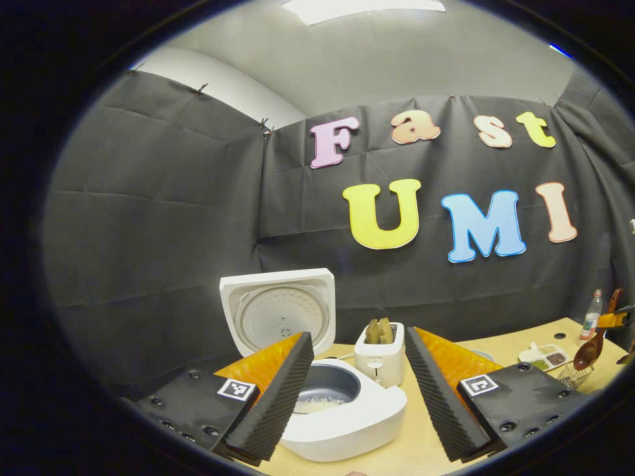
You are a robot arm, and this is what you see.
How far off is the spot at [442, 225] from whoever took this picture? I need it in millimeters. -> 768 mm
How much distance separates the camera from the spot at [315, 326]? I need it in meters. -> 0.505 m
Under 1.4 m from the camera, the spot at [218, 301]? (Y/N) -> Y
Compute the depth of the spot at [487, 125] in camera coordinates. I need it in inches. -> 25.1 in
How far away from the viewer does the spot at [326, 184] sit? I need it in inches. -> 42.7 in
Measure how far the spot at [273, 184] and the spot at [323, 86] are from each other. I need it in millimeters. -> 2124 mm
